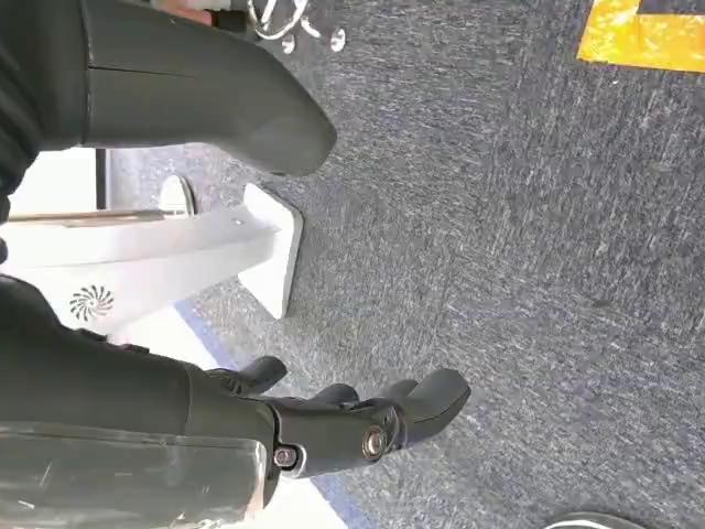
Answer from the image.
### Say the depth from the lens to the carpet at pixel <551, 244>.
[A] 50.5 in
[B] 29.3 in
B

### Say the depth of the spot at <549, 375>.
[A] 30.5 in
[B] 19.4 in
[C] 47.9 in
A

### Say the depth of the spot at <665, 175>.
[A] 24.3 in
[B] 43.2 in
A

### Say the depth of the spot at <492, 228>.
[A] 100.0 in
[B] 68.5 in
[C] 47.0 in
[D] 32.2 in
D

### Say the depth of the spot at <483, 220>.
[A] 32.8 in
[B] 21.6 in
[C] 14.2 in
A

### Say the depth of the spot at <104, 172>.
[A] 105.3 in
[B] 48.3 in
A

